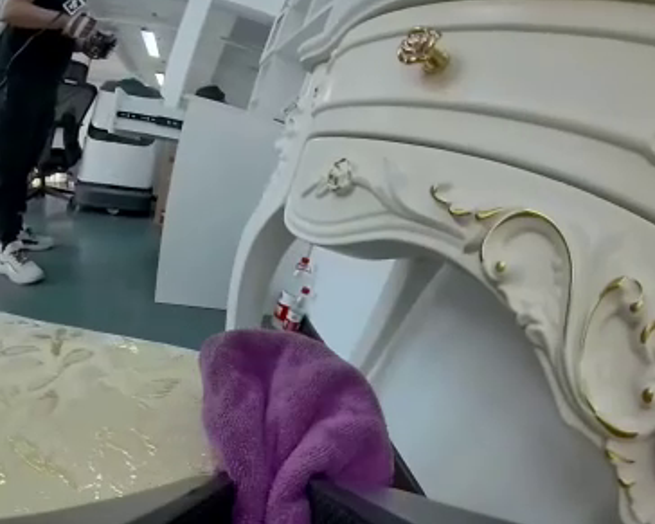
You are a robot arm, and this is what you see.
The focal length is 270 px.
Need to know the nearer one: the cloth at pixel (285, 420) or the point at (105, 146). cloth at pixel (285, 420)
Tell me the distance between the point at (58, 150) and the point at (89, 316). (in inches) 67.0
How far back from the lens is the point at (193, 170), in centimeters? 85.8
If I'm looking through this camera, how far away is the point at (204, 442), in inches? 4.1
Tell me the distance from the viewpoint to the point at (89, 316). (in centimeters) 73.0
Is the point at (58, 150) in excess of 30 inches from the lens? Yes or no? Yes
